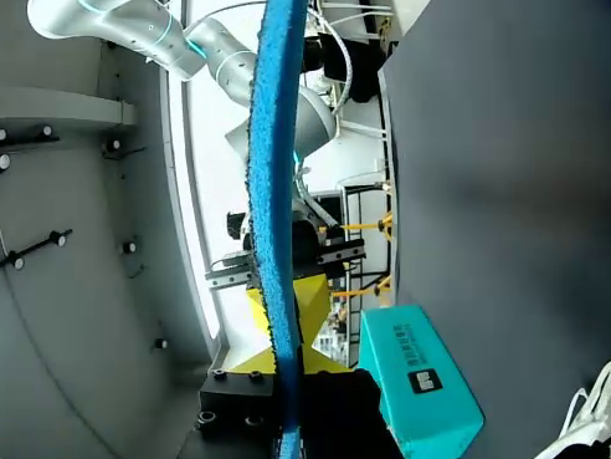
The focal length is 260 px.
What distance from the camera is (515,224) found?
10.10 inches

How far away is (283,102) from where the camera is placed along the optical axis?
0.056 metres

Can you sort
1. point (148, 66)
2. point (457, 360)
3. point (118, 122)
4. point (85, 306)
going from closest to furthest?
point (457, 360) → point (85, 306) → point (118, 122) → point (148, 66)

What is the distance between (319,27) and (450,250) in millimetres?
2824

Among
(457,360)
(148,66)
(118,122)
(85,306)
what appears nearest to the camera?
(457,360)

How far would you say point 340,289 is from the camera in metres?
2.861

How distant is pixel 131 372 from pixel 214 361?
4.374 ft

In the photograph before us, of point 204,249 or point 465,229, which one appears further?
point 204,249

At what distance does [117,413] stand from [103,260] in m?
1.750

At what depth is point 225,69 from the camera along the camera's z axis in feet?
1.263

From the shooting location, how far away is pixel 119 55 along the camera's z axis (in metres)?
2.248

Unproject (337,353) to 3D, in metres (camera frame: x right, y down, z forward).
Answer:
(0.435, 1.630, 3.176)

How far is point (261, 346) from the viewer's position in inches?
142.04

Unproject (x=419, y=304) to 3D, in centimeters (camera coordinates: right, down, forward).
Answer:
(30.2, 19.1, 62.7)

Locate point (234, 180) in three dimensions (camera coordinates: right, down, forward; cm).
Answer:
(-86.6, -60.0, 309.5)

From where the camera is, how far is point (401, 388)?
371 mm

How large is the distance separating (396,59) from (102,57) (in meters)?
3.450

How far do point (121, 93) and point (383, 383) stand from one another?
12.398ft

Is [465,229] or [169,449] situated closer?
[465,229]

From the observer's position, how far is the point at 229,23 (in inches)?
99.70

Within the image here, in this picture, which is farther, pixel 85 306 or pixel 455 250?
pixel 85 306

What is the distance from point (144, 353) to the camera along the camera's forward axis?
8.555 feet

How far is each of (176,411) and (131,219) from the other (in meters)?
2.615
